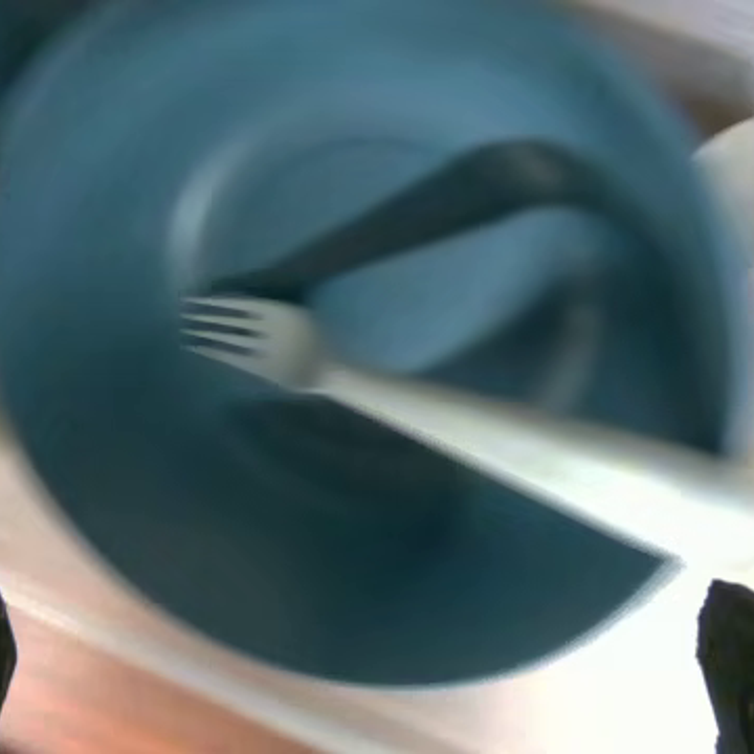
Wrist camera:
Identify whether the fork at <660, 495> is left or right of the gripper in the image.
Right.

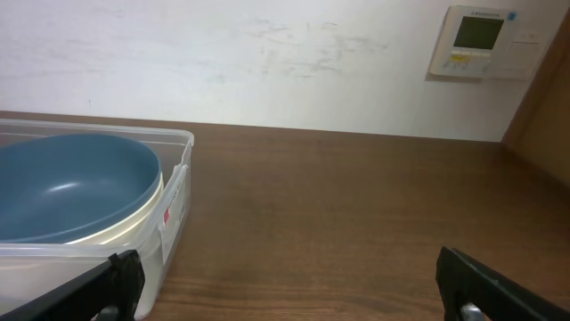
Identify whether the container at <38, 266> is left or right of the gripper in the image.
Left.

